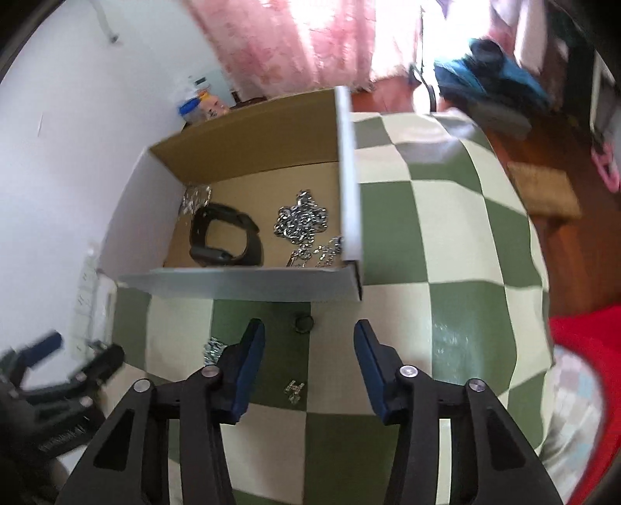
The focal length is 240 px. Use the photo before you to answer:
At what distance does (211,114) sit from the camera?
1.03 meters

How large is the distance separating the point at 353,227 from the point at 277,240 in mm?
95

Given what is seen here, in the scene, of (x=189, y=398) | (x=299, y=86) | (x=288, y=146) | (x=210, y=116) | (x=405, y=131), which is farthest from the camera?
(x=210, y=116)

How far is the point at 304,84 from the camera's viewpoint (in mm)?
924

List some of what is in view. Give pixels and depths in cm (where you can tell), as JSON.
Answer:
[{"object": "black wristband", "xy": [223, 241], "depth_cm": 18.1}, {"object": "small black ring", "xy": [304, 323]}]

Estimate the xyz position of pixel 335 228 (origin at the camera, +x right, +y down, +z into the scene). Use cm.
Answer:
(1.8, -2.4, 16.1)

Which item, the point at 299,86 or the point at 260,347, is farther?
the point at 299,86

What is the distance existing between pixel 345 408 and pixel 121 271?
0.19 m

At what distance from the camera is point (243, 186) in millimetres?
200

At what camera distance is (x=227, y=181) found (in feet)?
0.68

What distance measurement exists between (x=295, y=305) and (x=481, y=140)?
0.28 metres

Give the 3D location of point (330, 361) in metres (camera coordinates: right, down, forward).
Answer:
(0.013, 0.058, 0.134)

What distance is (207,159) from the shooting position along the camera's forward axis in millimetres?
184

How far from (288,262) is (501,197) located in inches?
8.09

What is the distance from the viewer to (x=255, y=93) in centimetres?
110.1

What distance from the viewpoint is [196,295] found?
16.0 cm

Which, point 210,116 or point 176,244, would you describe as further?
point 210,116

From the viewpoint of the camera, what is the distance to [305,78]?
35.20 inches
